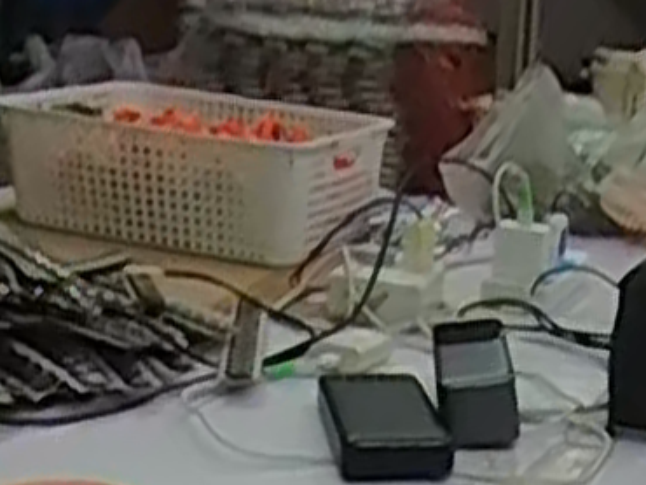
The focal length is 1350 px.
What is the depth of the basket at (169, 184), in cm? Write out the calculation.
Edges: (3, 132), (380, 187)
True span ≈ 42.7 cm
Span in the image = √((380 − 3)² + (187 − 132)²) = 381 px
Distance from the camera = focal length × true span / span in the image = 1350 × 42.7 / 381 = 151.3 cm
